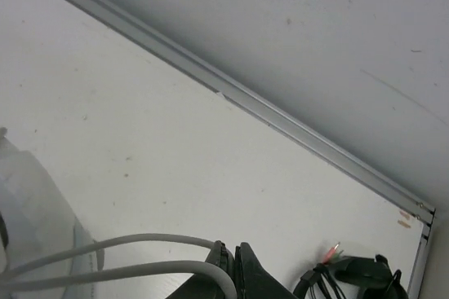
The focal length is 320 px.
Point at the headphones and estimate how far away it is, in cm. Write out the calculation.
Position in the image: (370, 274)
Edge pixels: (300, 278), (400, 278)
Size in pixels = 400 − 300 = 100 px
Physical size ≈ 16.2 cm
Depth = focal length × physical size ÷ size in pixels = 320 × 16.2 ÷ 100 = 51.8 cm
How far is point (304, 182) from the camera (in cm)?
57.4
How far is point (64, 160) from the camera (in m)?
0.459
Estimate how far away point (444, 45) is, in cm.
40.7
